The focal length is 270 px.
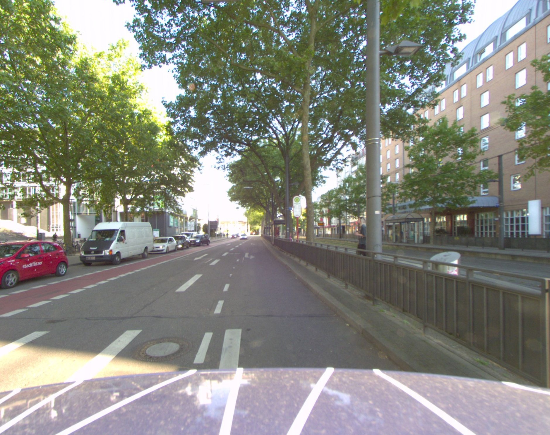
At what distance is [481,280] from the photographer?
346 inches

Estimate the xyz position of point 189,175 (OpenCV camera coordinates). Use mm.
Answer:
(-12327, -5839, 36689)

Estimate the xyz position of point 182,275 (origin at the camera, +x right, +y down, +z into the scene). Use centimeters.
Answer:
(-388, 237, 1039)

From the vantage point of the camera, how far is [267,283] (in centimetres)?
860

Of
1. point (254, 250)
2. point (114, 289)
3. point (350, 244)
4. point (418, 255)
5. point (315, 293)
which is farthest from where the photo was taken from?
point (350, 244)

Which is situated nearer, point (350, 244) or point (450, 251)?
point (450, 251)

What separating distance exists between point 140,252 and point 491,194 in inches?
1594

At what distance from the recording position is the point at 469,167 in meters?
26.6

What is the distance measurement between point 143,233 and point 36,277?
9.17m

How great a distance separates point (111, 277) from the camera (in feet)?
32.6

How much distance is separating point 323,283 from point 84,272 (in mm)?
11052

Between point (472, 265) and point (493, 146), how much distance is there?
29573 millimetres

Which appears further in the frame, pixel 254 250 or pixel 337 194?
pixel 337 194

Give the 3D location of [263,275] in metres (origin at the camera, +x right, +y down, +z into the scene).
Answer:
(-0.52, 2.23, 10.09)

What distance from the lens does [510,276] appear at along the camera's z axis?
1088cm

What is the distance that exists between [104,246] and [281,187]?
129ft

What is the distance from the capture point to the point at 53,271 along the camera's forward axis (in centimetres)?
913

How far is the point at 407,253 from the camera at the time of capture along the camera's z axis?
2124 cm

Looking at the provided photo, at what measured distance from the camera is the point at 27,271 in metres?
7.92

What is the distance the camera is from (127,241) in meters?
14.8

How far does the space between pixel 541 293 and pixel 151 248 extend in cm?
1941

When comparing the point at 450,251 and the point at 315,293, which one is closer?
the point at 315,293

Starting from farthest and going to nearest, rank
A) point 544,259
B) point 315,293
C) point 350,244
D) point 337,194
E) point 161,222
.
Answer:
point 161,222 → point 337,194 → point 350,244 → point 544,259 → point 315,293
